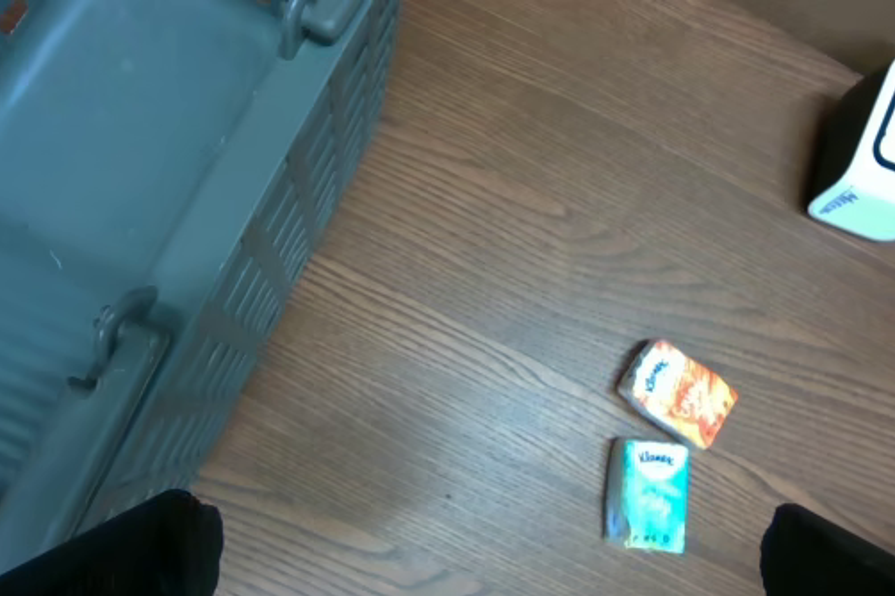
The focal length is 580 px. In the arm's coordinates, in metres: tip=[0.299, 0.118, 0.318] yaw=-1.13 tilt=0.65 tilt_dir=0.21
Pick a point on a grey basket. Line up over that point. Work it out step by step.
Grey basket: pixel (141, 131)
Going straight down, the gripper lands at: (404, 450)
Error right in the picture ≈ -0.188 m
Error up in the picture ≈ 0.213 m
Picture right, in the arm's axes = (cos(yaw), sin(yaw)) = (cos(-1.13), sin(-1.13)) = (0.427, -0.904)
Picture up, in the arm's axes = (-sin(yaw), cos(yaw)) = (0.904, 0.427)
Move = error right · picture right + error up · picture up = -0.188 · (0.427, -0.904) + 0.213 · (0.904, 0.427) = (0.112, 0.261) m
Goal = tip + move = (0.299, 0.118) + (0.112, 0.261) = (0.411, 0.379) m
Distance to move = √(0.112² + 0.261²) = 0.284 m
Lined up already (within 0.02 m)? 0.284 ≥ 0.02, so no
